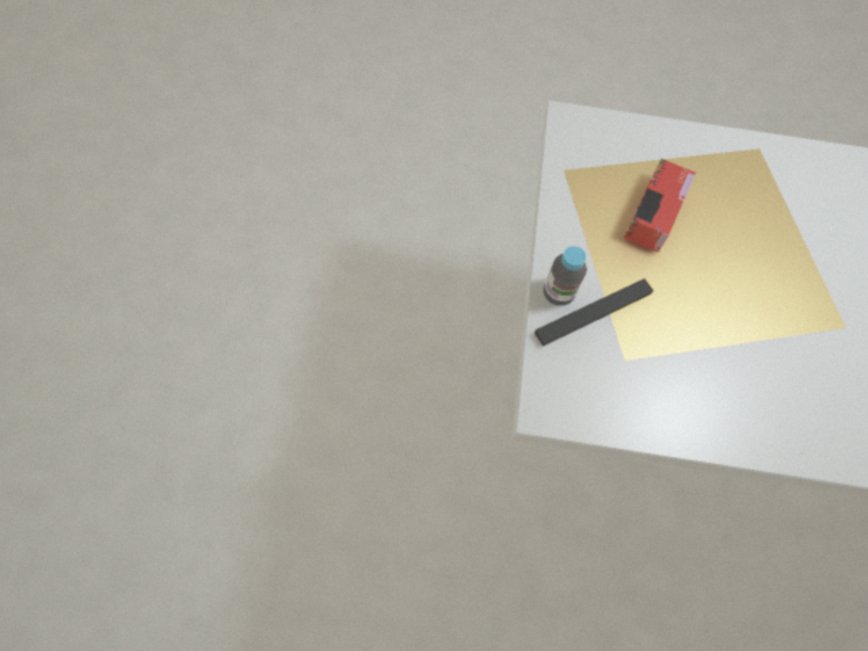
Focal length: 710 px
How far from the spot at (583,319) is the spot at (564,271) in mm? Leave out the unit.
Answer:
84
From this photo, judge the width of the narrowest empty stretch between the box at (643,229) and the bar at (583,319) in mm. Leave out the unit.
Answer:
59
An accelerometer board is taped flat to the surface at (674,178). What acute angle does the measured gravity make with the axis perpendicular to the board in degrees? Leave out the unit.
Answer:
0
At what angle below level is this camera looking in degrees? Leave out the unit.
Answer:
63
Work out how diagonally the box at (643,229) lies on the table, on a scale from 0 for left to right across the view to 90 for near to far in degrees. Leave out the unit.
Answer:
63
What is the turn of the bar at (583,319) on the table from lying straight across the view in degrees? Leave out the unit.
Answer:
28
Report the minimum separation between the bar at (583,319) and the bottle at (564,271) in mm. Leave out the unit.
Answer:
17
